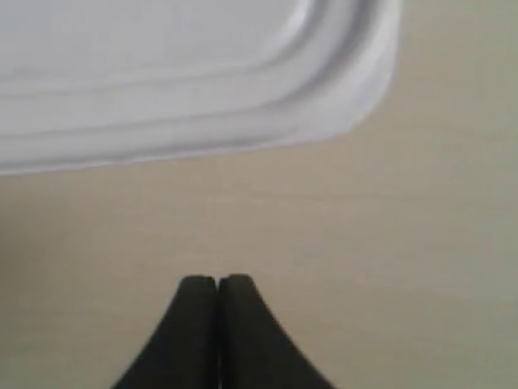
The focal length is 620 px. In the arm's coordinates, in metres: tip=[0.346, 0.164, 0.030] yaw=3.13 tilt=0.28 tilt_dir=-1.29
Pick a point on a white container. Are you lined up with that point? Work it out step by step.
White container: pixel (13, 21)
Going straight down, the gripper lands at: (227, 256)
Gap right in the image ~ -0.061 m
Gap up in the image ~ 0.063 m
Image right, in the arm's axes = (cos(yaw), sin(yaw)) = (cos(3.13), sin(3.13)) = (-1.000, 0.012)
Image up, in the arm's axes = (-sin(yaw), cos(yaw)) = (-0.012, -1.000)
Move = gap right * image right + gap up * image up = -0.061 * (-1.000, 0.012) + 0.063 * (-0.012, -1.000) = (0.060, -0.064) m
Goal = tip + move = (0.346, 0.164) + (0.060, -0.064) = (0.406, 0.100) m
Distance to move = sqrt(0.060**2 + (-0.064)**2) = 0.088 m
Lined up (within 0.02 m)? 0.088 >= 0.02, so no
